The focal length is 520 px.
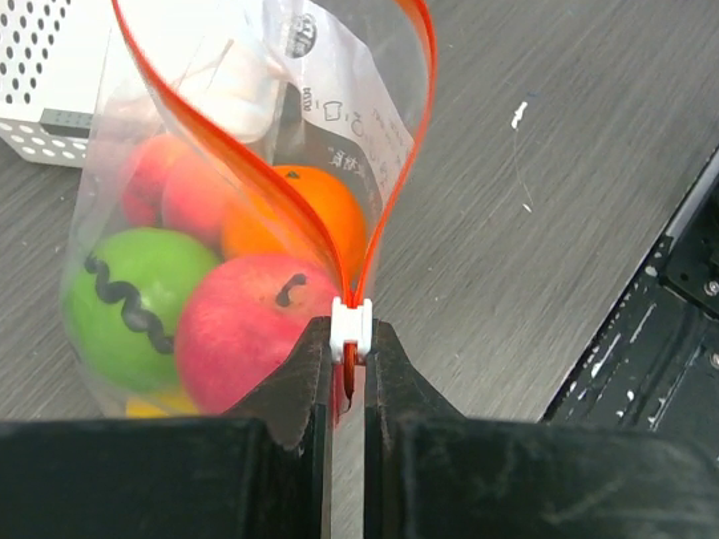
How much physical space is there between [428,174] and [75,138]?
263 mm

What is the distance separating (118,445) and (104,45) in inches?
19.60

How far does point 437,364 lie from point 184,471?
347 mm

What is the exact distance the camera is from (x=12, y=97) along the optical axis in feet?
1.241

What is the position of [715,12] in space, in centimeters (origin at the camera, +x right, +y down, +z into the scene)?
(35.6, -25.7, 52.1)

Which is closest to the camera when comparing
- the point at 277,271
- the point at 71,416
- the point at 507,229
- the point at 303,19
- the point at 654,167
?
the point at 277,271

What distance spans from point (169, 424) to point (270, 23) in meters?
0.167

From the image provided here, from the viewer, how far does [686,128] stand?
46.4cm

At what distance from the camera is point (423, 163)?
42.8 centimetres

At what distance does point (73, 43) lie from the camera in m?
0.435

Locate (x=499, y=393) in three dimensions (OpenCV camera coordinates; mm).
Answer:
(97, 87, 364)

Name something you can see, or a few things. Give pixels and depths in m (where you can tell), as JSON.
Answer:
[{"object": "zipper", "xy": [429, 63]}, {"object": "toy fruits", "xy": [253, 336]}, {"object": "slider", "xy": [350, 324], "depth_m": 0.122}]

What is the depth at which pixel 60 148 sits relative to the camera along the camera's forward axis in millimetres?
370

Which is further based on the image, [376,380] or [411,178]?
[411,178]

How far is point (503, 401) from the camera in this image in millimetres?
362

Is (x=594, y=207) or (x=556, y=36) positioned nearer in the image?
(x=594, y=207)

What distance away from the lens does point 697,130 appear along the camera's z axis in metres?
0.464

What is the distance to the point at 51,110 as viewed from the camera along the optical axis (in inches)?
12.72
